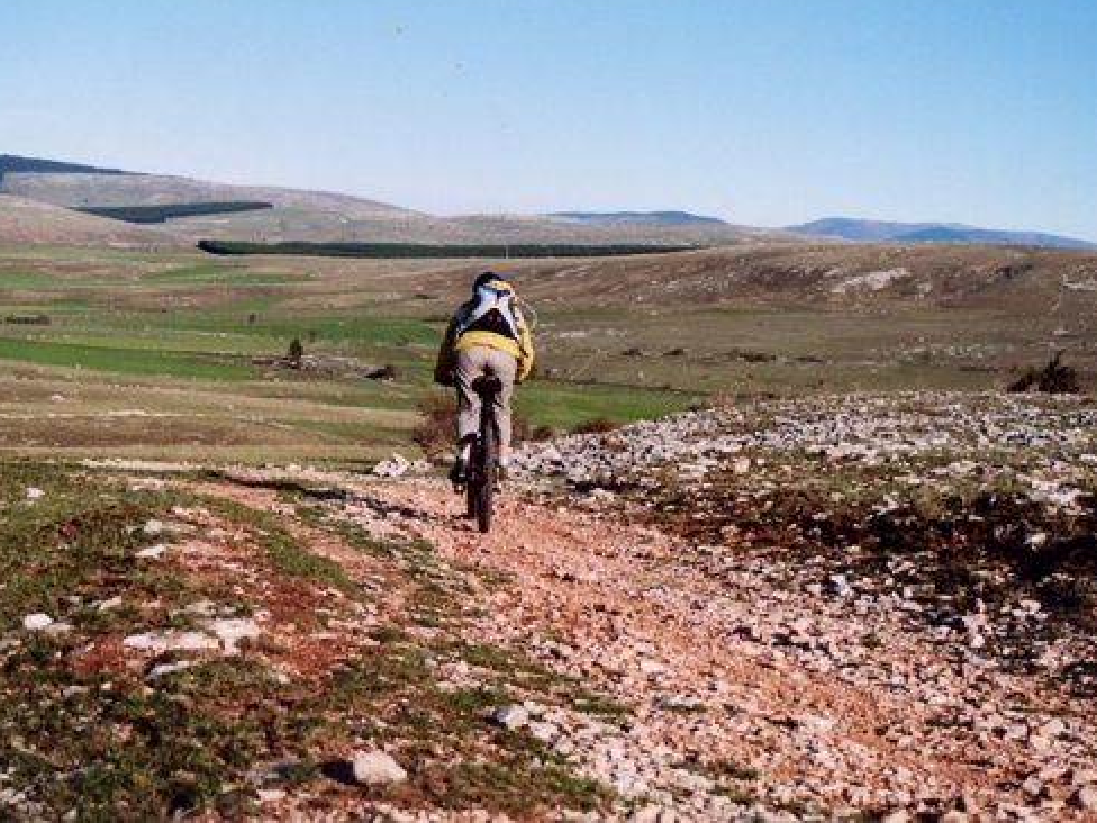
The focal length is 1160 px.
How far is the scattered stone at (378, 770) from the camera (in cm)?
652.7
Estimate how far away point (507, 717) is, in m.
7.684
